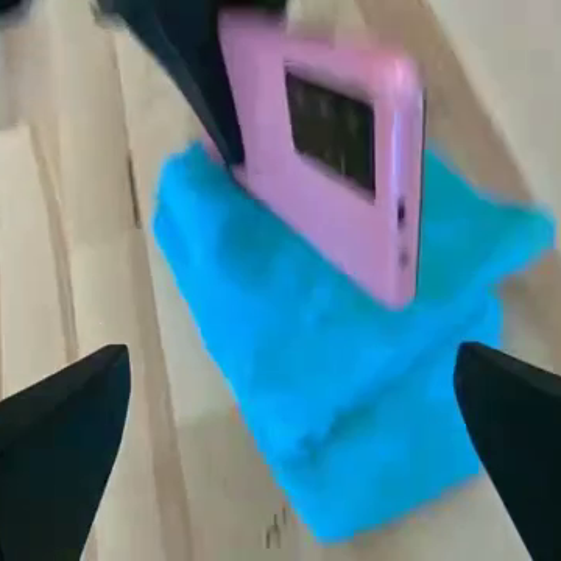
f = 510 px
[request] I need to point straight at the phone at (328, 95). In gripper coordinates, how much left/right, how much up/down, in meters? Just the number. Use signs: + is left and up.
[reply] (-0.004, 0.055)
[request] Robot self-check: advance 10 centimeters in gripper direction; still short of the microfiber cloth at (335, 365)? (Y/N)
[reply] N
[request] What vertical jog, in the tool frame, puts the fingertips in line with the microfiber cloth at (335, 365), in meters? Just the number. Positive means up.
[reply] -0.045
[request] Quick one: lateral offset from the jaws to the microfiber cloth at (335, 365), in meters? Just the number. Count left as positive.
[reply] -0.022
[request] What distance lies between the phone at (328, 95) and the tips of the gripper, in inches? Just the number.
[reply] 2.2
